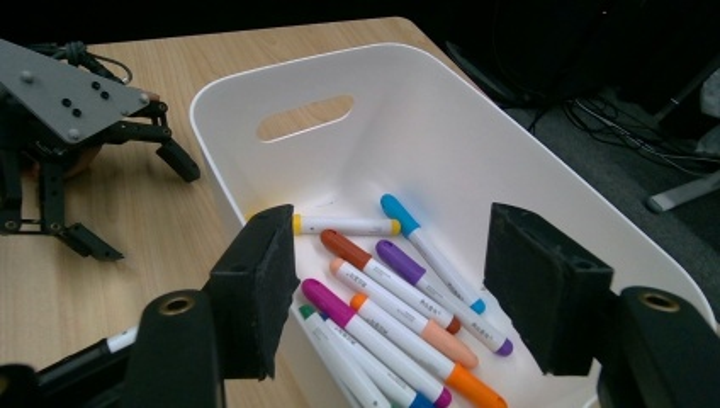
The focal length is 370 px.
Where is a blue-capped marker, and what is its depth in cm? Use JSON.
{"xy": [393, 208], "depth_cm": 34.5}
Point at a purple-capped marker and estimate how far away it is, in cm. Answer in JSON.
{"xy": [418, 276], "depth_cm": 30.7}
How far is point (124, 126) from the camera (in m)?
0.296
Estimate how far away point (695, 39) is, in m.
1.620
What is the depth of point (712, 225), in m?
1.439
